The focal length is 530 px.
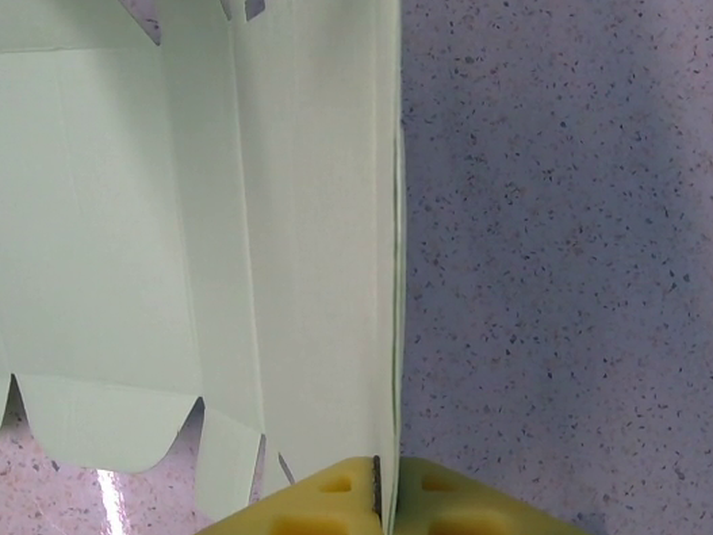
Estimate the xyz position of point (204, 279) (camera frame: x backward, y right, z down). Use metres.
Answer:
(-0.212, -0.060, 0.005)

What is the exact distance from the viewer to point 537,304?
0.283 m

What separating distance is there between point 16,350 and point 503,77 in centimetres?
28.2

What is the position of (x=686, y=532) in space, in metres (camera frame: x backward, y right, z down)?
(-0.275, 0.182, 0.146)

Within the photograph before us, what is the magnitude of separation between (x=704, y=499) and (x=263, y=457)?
0.246 meters

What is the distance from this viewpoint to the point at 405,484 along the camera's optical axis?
7.7 centimetres

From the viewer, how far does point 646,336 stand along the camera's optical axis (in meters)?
0.283

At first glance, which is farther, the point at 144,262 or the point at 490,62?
the point at 490,62

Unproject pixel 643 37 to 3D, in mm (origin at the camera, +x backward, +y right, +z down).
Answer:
(-297, 163, -131)

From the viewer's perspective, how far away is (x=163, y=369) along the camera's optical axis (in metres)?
0.234

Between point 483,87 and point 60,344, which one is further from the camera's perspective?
point 483,87

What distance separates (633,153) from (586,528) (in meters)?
0.208

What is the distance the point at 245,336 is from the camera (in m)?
0.201

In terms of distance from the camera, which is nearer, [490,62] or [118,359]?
[118,359]

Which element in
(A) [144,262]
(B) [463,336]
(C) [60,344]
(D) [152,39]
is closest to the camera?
(D) [152,39]

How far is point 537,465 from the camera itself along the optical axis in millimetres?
276

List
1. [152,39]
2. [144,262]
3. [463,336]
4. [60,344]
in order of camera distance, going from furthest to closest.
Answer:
[463,336], [60,344], [144,262], [152,39]

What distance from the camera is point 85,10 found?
201mm

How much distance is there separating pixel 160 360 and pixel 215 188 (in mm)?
85

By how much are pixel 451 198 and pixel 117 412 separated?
7.71 inches

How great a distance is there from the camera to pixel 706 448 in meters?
0.279

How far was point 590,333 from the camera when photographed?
282 millimetres

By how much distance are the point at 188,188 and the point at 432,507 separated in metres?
0.168
